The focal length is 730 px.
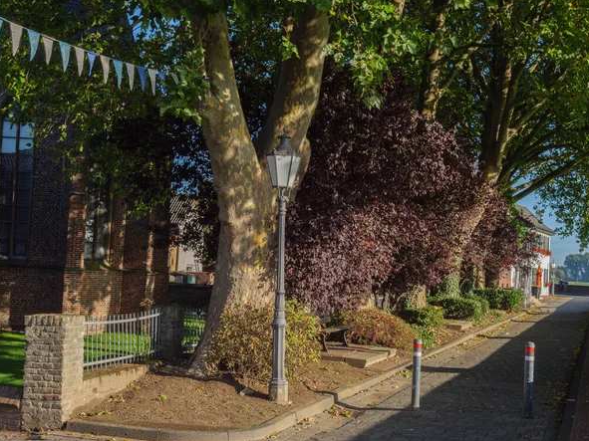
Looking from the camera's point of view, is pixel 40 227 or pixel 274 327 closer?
pixel 274 327

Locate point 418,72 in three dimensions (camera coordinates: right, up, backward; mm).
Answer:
(3937, 4731, -23110)

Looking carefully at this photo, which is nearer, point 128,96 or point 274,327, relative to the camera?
point 274,327

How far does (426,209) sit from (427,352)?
345 cm

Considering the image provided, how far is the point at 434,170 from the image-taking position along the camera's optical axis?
15030mm

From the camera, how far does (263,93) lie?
15.8 meters

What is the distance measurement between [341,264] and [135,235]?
1248 cm

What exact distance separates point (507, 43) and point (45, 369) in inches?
551

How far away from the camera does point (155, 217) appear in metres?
23.3

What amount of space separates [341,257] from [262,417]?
176 inches

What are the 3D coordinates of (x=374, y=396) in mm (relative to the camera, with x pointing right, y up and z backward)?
(1322, -2924, -12021)

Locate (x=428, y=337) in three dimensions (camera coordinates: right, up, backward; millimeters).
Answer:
(3392, -2987, -18417)

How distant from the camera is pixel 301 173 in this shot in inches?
511

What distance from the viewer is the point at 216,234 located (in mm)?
15728

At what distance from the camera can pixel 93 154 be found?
53.5ft

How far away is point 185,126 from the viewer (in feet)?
51.3

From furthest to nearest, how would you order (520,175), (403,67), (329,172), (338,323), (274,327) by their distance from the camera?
(520,175) → (403,67) → (338,323) → (329,172) → (274,327)

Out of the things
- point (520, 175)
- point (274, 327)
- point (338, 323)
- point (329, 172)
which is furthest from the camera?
point (520, 175)

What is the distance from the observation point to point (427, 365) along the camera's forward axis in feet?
51.3

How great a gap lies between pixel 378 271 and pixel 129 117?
635 cm

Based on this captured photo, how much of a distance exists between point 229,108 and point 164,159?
17.4 feet

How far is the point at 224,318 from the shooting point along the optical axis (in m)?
11.4

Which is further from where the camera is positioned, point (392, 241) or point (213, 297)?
point (392, 241)
